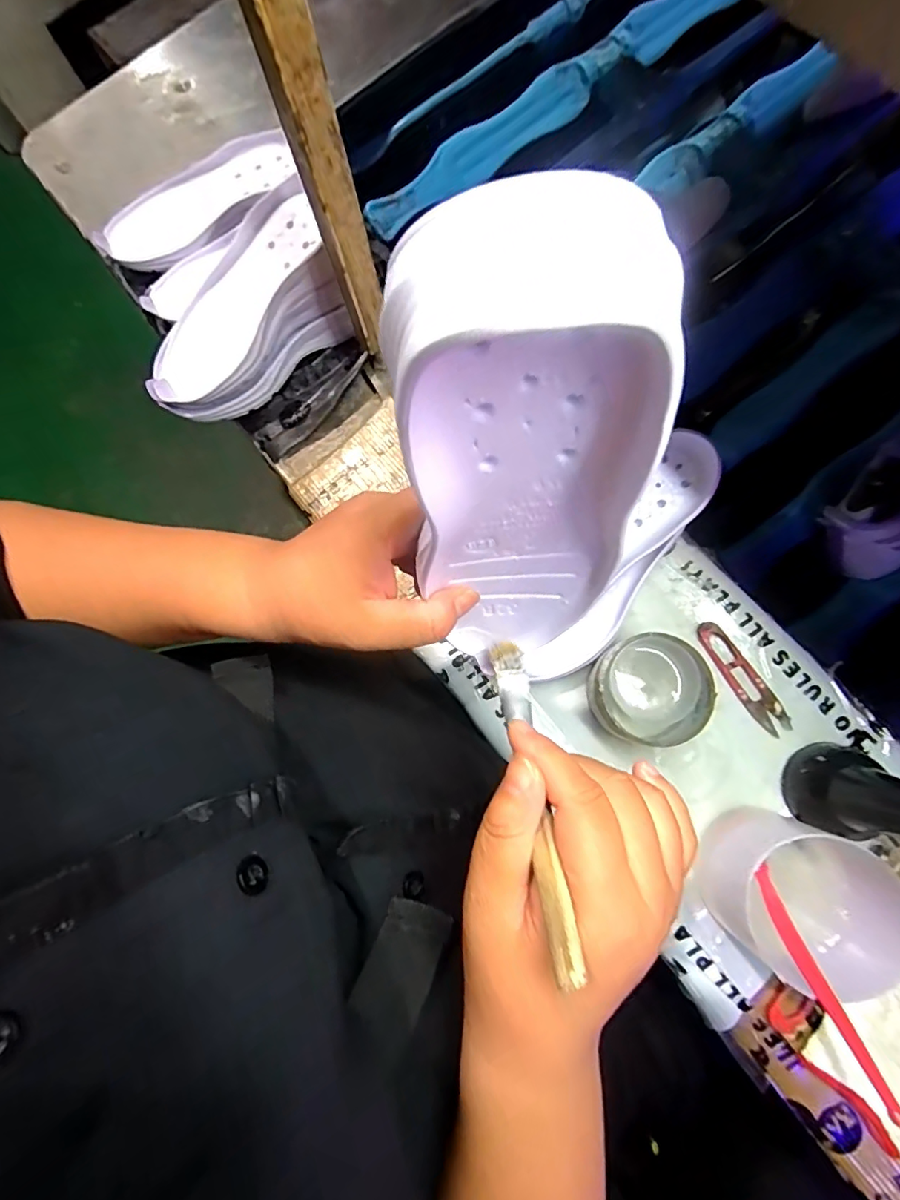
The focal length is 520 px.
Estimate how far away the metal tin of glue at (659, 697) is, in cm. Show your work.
Edge pixels: (586, 691), (716, 691)
Actual size ≈ 10.1 cm
Size in the image = 716 − 586 = 130 px
Distance from the camera = focal length × actual size / size in the image = 520 × 10.1 / 130 = 40.4 cm
